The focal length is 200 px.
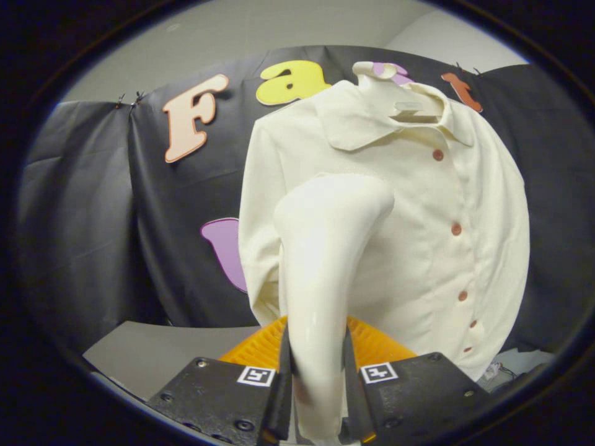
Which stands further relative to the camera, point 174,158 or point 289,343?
point 174,158

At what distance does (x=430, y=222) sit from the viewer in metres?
0.174

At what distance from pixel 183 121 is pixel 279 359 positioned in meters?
0.740

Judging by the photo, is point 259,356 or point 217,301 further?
point 217,301

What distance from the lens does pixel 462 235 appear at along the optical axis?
0.166 meters

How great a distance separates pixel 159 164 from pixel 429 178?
716 mm

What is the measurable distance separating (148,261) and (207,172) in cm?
37.1

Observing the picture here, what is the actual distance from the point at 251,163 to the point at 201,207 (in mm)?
416

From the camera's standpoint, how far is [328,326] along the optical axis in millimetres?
98

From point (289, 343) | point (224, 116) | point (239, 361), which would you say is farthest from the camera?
point (224, 116)

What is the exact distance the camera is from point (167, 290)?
0.537 m

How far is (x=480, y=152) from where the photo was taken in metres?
0.165

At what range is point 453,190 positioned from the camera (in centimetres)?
16.9

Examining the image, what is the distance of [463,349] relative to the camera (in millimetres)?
156

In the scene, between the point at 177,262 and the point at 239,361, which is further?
the point at 177,262

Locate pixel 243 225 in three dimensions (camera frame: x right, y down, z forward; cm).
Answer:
(-5.5, 0.3, 20.1)

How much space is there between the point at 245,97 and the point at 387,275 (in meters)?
0.660

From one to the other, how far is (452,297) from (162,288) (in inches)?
28.90

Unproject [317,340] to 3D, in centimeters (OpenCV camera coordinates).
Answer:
(0.9, 7.4, 9.4)

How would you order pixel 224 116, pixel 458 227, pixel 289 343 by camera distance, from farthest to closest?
1. pixel 224 116
2. pixel 458 227
3. pixel 289 343

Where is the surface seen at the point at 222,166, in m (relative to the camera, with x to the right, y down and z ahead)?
(-0.218, -0.186, 0.535)

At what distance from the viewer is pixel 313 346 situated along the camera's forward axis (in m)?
0.093

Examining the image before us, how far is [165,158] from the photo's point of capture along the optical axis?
20.94 inches
